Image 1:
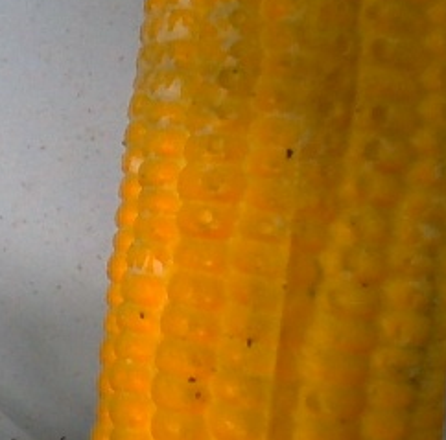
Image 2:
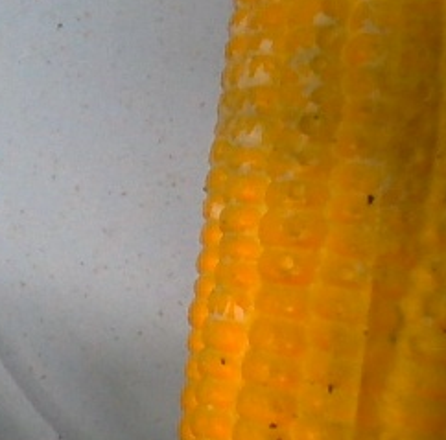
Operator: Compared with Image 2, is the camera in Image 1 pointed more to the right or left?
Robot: right
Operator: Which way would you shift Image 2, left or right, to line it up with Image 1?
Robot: left
